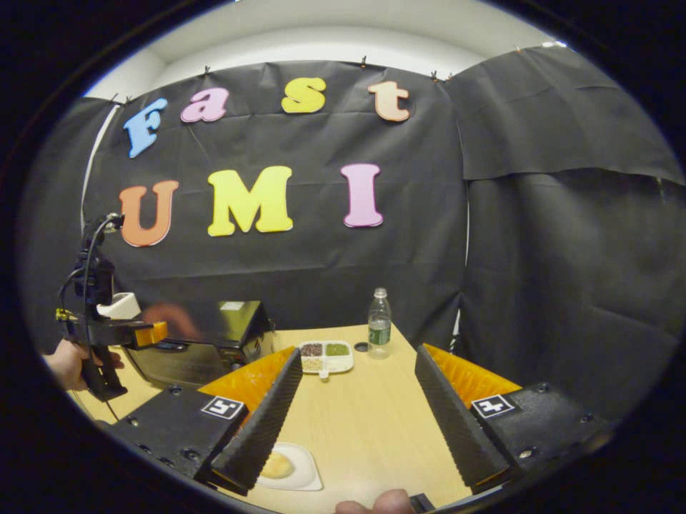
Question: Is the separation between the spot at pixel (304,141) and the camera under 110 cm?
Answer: Yes.

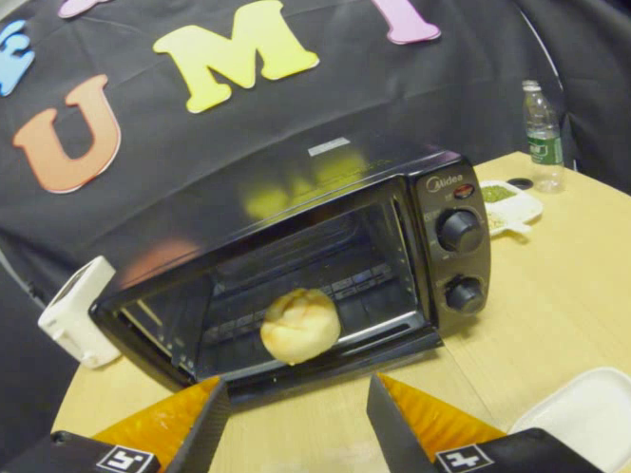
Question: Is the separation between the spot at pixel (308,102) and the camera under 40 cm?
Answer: No.

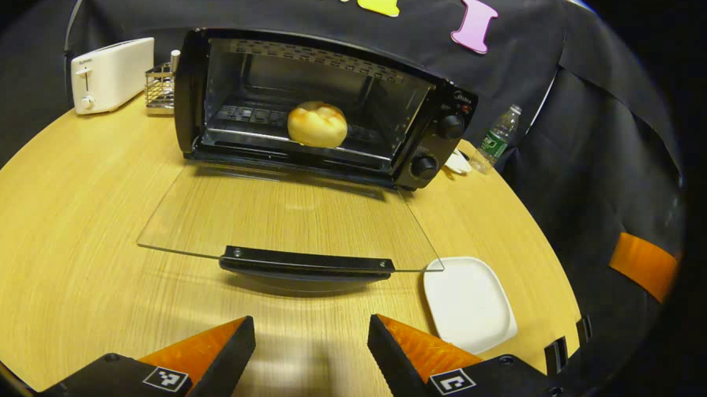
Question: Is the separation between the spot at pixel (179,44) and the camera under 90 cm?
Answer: Yes.

